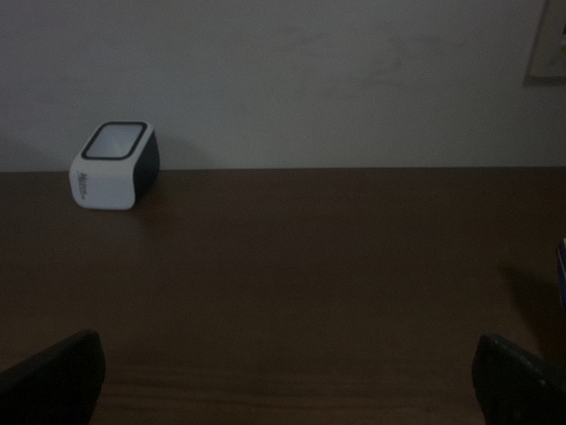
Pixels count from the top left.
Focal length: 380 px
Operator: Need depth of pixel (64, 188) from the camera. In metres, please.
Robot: ~0.600 m.
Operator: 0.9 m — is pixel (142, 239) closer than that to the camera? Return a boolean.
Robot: True
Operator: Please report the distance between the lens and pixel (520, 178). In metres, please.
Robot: ~0.596 m.
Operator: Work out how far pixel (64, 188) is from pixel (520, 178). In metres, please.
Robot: ~0.718 m.
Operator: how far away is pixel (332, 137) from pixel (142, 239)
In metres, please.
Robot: ~0.335 m.
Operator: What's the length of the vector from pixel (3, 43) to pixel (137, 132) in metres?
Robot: ~0.245 m.
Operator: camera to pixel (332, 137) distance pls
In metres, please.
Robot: ~0.625 m.
